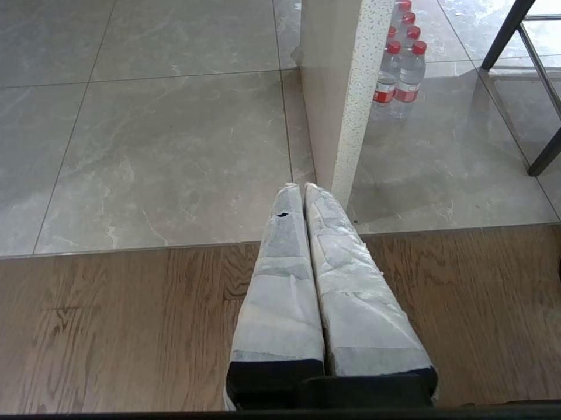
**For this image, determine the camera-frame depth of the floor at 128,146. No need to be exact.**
104 centimetres

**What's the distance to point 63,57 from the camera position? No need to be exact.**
127 centimetres

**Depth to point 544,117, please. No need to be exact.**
110 centimetres

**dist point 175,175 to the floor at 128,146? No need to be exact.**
18 centimetres

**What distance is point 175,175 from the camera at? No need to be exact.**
98 centimetres

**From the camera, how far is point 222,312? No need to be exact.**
78 centimetres

